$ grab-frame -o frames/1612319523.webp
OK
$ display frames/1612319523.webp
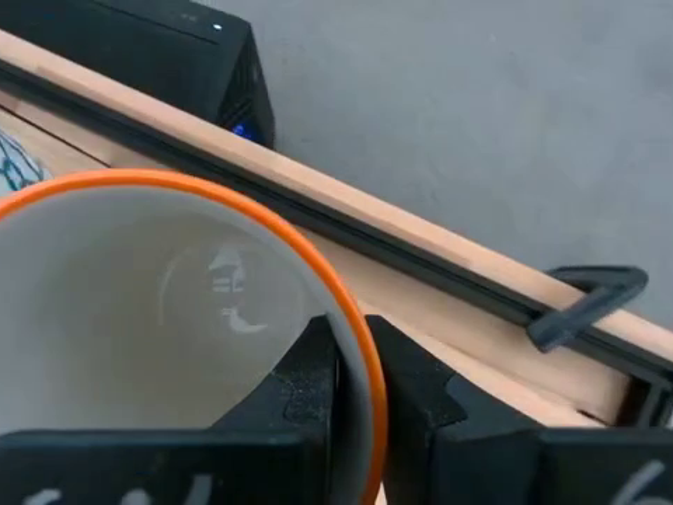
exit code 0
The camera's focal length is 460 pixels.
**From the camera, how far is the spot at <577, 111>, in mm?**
About 1170 millimeters

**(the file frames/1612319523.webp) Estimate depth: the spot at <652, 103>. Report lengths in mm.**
About 1181 millimeters

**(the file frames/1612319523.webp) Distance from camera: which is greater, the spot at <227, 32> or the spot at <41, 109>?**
The spot at <227, 32>

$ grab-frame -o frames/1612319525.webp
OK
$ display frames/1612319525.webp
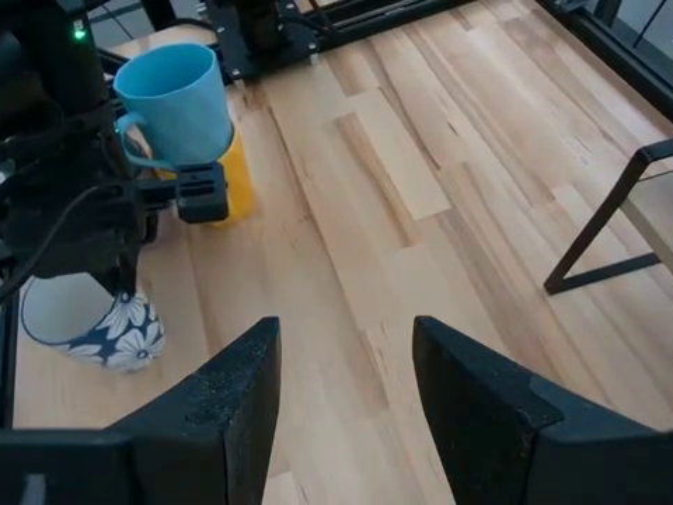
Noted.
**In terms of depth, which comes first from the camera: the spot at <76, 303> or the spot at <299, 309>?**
The spot at <76, 303>

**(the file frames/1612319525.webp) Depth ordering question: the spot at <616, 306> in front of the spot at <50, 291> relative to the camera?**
No

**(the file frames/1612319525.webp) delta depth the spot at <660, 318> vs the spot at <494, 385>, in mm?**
About 323 millimeters

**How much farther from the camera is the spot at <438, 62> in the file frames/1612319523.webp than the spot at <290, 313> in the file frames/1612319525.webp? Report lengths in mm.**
727 millimeters

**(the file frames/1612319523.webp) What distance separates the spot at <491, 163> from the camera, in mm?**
About 1146 millimeters

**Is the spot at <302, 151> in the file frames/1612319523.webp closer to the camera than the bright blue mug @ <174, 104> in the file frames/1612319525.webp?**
No

